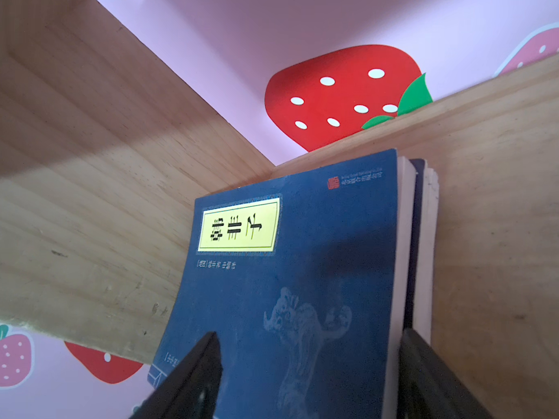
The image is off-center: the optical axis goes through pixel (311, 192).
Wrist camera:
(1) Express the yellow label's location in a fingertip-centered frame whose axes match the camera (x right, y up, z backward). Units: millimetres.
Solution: [-49, 27, -92]
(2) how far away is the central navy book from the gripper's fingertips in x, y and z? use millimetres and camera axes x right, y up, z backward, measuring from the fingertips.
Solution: [-7, 9, -40]
